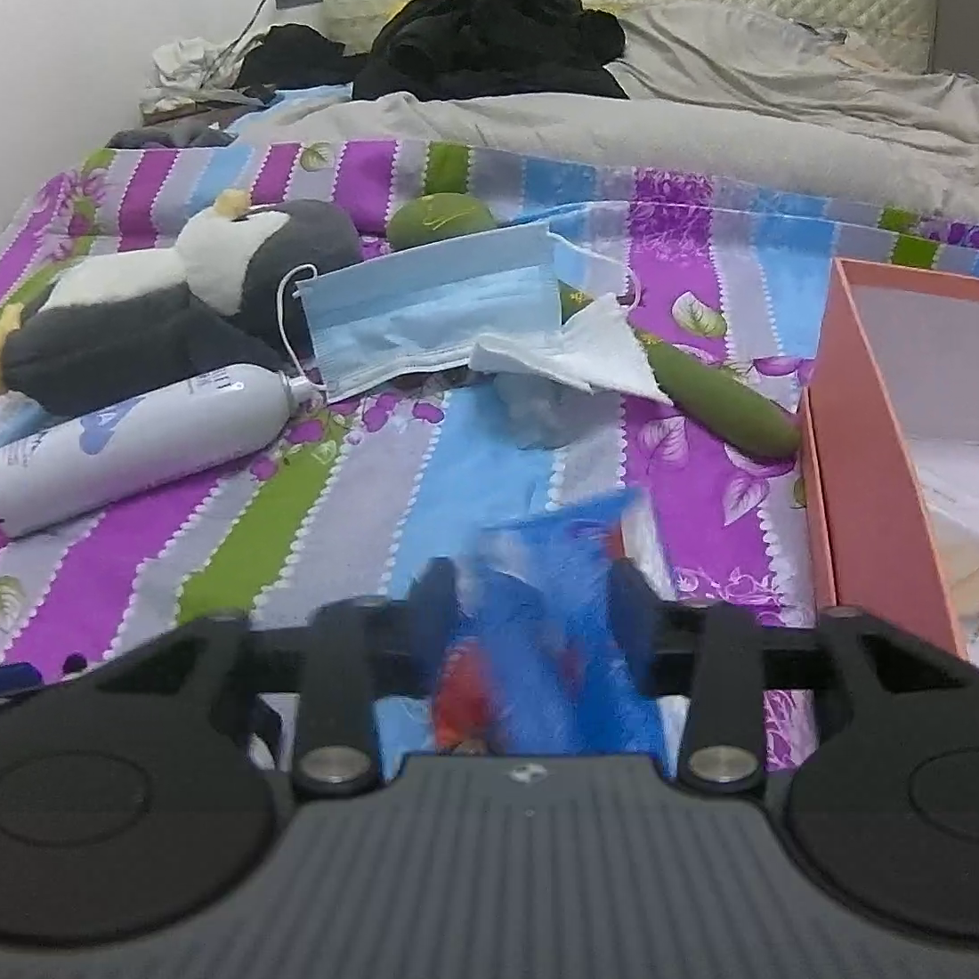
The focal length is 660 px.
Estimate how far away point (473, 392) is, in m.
0.442
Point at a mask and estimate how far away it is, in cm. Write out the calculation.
Position in the image: (399, 313)
Edges: (312, 342), (555, 272)
Apparent span = √((555 - 312)² + (342 - 272)²) = 253 px
Real span ≈ 17.6 cm
Depth = focal length · real span / apparent span = 660 · 17.6 / 253 = 45.9 cm
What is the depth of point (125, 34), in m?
1.327
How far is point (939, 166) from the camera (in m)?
0.657
